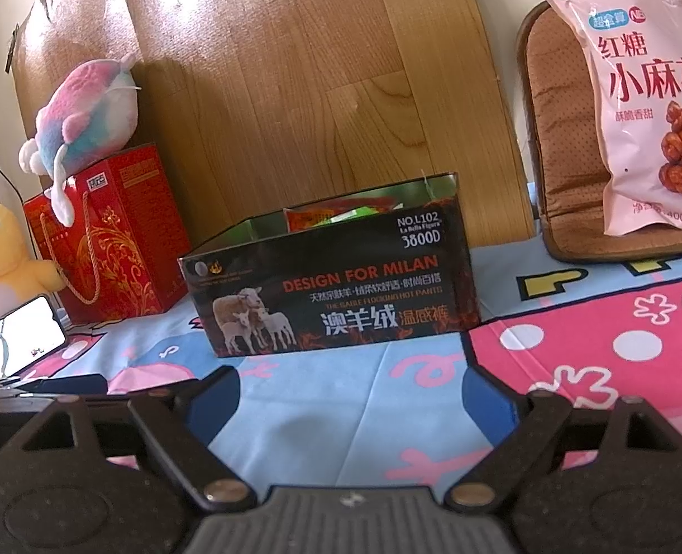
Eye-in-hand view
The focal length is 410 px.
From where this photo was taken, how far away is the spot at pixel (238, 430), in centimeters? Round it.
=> 22cm
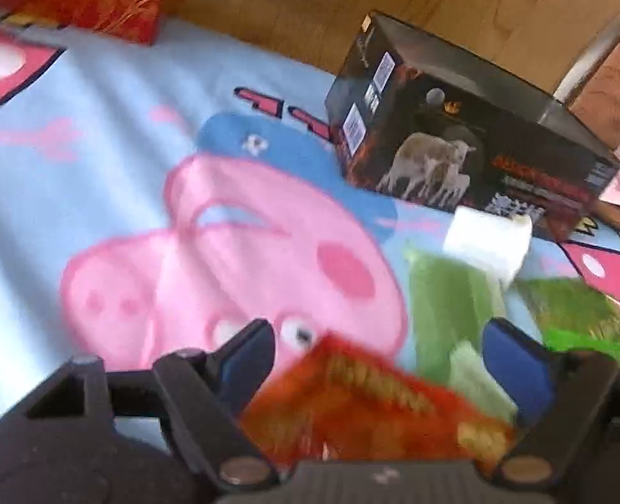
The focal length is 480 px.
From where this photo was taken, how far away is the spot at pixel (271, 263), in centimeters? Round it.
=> 22cm
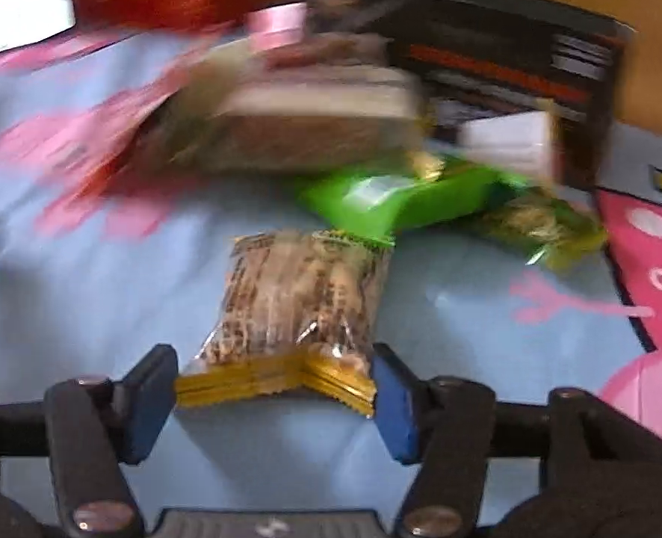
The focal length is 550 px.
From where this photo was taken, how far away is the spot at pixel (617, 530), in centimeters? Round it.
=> 5cm
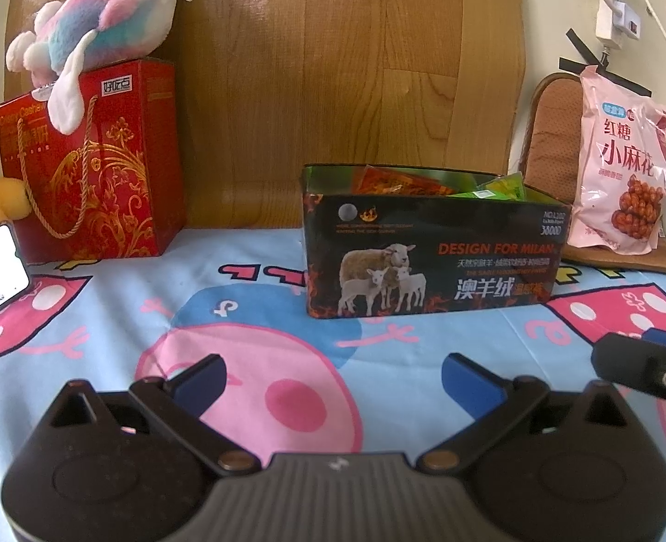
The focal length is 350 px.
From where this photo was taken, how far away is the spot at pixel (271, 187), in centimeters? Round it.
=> 41cm
